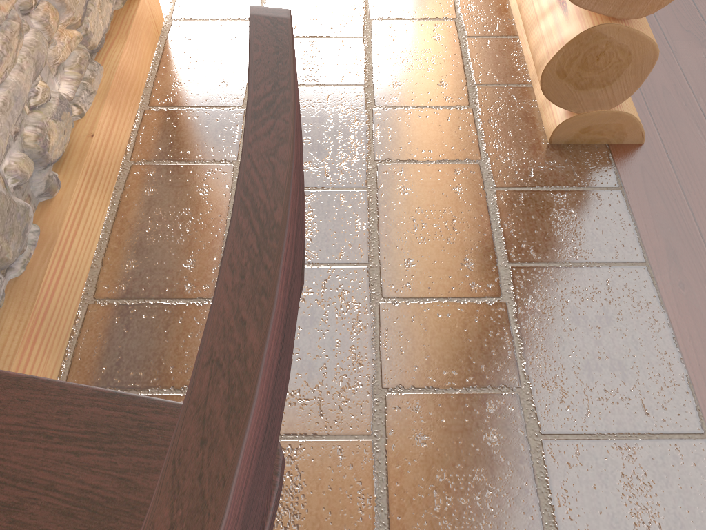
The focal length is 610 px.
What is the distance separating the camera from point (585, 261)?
1809 millimetres

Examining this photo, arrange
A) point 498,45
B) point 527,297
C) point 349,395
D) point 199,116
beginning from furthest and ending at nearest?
point 498,45, point 199,116, point 527,297, point 349,395

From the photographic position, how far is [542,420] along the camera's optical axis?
60.1 inches

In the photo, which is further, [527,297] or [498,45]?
[498,45]

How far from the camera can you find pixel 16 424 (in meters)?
0.64

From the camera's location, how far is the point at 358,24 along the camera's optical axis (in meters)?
2.50

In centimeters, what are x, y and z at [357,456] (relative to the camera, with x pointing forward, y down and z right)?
(147, 46, 1)

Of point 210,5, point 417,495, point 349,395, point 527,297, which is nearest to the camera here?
point 417,495

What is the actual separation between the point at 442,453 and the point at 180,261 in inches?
36.3

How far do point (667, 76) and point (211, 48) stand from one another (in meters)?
1.75

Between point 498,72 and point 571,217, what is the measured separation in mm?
722

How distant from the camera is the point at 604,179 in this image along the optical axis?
2.00 m

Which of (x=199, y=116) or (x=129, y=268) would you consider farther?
(x=199, y=116)

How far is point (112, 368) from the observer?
5.28ft

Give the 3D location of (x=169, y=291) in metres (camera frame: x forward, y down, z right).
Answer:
(1.75, 0.08, -0.53)

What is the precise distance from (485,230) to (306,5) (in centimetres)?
135

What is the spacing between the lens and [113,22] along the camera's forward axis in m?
2.15

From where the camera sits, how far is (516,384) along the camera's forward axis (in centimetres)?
158

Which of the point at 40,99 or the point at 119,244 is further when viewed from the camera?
the point at 119,244

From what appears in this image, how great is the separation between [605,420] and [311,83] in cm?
152

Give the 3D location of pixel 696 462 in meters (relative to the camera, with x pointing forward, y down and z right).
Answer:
(1.47, 0.47, 0.82)

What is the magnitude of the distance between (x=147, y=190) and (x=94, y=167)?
19 cm

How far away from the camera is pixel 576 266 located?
180cm
